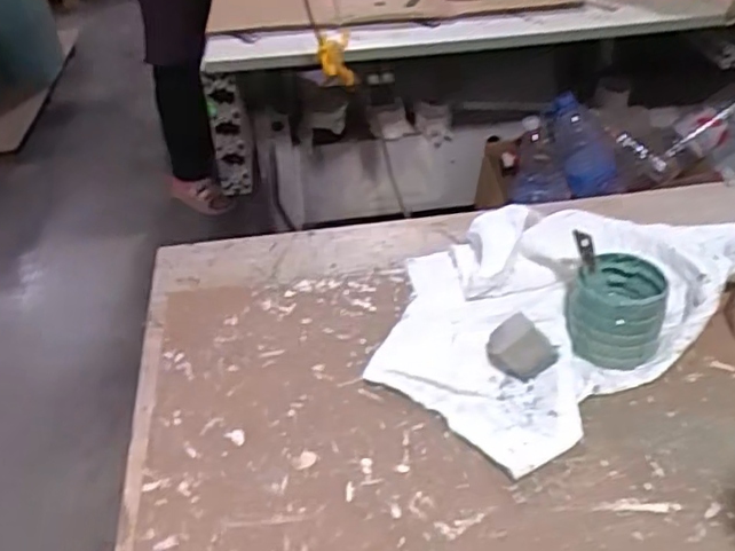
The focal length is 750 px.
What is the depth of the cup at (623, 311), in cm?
55.7
